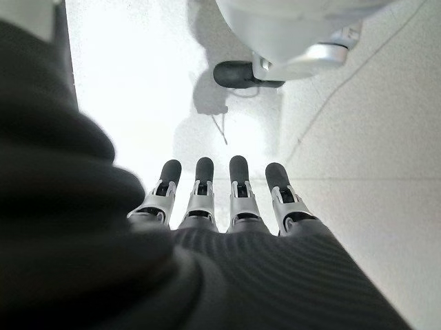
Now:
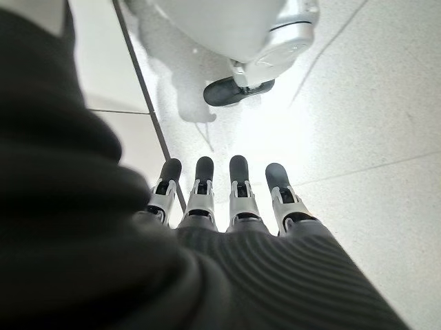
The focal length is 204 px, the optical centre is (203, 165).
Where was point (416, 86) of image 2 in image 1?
[306, 116]
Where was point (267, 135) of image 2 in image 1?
[168, 127]
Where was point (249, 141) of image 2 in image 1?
[151, 128]
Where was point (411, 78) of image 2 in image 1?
[304, 108]
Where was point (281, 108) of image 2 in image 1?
[185, 104]
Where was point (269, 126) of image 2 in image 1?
[172, 118]
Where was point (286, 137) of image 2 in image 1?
[185, 133]
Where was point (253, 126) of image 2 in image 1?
[157, 114]
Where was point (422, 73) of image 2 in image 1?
[315, 105]
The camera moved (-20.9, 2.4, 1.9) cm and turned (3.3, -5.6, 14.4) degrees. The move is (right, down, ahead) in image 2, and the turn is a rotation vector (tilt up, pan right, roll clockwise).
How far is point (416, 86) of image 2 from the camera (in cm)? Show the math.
Same point in image 1: (306, 116)
Lens distortion: too large to triangulate
Estimated depth ~ 42.4 cm
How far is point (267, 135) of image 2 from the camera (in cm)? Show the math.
Same point in image 1: (168, 127)
Lens distortion: small
With the camera's turn undone = (168, 127) rotated by (-3.3, 5.6, -14.4) degrees = (182, 147)
Parallax in x = 182 - 267 = -85 px
Pixels from centre = 182 - 203 = -21 px
Depth = (focal length * move right - pixels from centre * move ahead) / parallax = (204 * (-20.9) - (-21) * 1.9) / (-85) = (-4263.6 - (-39.9)) / (-85) = -4223.7 / (-85) = 49.7 cm
